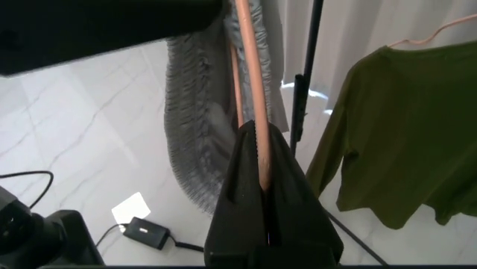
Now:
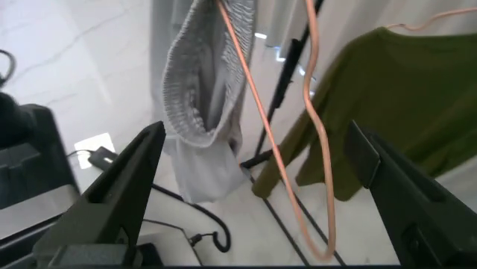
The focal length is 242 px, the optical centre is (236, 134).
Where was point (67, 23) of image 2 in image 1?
[85, 104]
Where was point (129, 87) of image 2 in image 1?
[149, 150]
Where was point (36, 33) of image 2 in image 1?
[60, 120]
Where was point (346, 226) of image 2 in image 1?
[408, 247]
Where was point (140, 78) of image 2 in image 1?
[158, 139]
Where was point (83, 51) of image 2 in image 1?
[103, 126]
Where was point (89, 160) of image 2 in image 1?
[125, 234]
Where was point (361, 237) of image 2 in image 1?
[430, 257]
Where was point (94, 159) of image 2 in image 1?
[129, 232]
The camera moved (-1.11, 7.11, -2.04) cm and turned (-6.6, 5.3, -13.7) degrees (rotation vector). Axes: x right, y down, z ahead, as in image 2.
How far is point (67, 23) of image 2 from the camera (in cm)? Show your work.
Match in image 1: (85, 104)
Lens distortion: small
With the camera's turn undone = (85, 104) rotated by (6.6, -5.3, 13.7) degrees = (63, 31)
Disparity in y = 31 - 23 = 8 px, too small to triangulate
Depth by eye ~ 169.0 cm
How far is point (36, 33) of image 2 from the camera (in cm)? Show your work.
Match in image 1: (60, 120)
Lens distortion: small
With the camera's turn undone = (60, 120) rotated by (6.6, -5.3, 13.7) degrees = (31, 41)
Disparity in y = 41 - 33 = 8 px, too small to triangulate
Depth by eye ~ 159.8 cm
